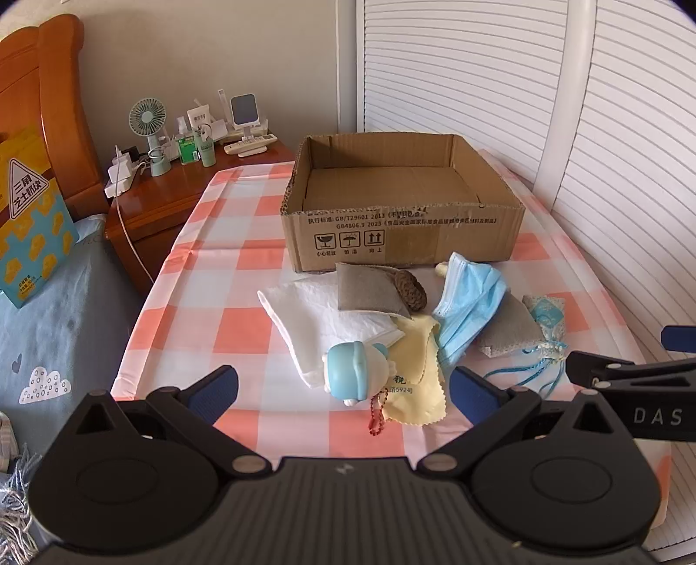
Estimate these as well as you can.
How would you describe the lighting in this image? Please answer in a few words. Bright and fairly even.
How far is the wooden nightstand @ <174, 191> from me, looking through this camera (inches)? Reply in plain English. Looks like 24.2 inches.
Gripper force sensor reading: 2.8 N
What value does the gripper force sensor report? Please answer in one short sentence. The gripper force sensor reports 2.8 N.
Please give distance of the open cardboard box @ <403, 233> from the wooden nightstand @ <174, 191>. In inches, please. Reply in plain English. Just about 21.7 inches.
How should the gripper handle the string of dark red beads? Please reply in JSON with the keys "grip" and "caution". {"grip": "Pinch the strand gently and lift it slowly.", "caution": "Avoid pulling hard, as the string may snag or break."}
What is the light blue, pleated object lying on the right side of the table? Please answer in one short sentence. It is a disposable face mask.
